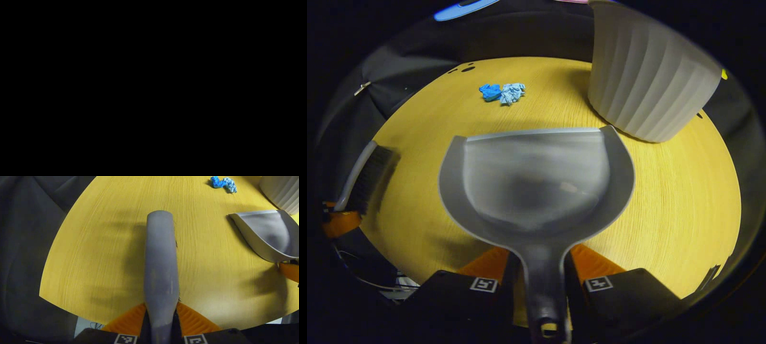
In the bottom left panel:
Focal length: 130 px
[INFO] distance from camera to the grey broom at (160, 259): 13 centimeters
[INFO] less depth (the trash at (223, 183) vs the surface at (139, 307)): the surface at (139, 307)
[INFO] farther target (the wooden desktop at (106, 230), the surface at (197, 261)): the wooden desktop at (106, 230)
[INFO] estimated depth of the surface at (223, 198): 25 centimeters
